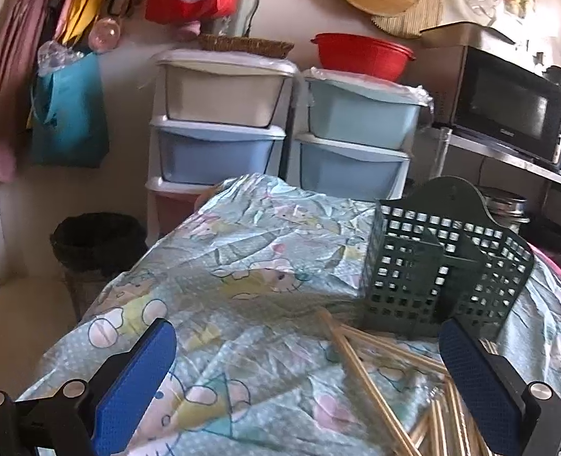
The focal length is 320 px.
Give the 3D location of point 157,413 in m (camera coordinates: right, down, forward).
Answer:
(-0.087, 0.127, 0.185)

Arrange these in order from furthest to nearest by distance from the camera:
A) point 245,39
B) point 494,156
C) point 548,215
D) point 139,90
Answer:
point 548,215 > point 139,90 > point 494,156 > point 245,39

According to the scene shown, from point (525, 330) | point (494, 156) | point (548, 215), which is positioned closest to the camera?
point (525, 330)

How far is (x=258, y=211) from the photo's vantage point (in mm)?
583

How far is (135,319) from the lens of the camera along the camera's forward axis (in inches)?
10.80

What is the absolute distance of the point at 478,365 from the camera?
2.85 inches

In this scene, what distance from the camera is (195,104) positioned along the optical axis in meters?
0.732

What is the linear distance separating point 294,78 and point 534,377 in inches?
31.30

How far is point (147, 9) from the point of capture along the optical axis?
74.6 cm

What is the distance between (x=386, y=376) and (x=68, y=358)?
0.901 feet

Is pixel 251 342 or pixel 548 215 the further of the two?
pixel 548 215

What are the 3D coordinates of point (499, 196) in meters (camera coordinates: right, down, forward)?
(0.802, -0.123, 0.984)

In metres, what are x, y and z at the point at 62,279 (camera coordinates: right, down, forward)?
(-0.947, 0.214, 1.146)

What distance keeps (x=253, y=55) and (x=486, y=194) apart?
2.951ft

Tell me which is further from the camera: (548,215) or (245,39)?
(548,215)

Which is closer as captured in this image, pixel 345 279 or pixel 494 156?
pixel 345 279

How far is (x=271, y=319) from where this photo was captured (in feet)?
1.003

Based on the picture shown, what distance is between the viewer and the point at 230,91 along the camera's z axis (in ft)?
2.374

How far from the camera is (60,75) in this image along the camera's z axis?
638 millimetres

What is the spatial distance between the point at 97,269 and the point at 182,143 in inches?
18.66

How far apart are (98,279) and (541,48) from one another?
7.302ft

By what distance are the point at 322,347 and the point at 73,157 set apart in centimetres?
98.5

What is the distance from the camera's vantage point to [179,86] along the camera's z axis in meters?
0.705
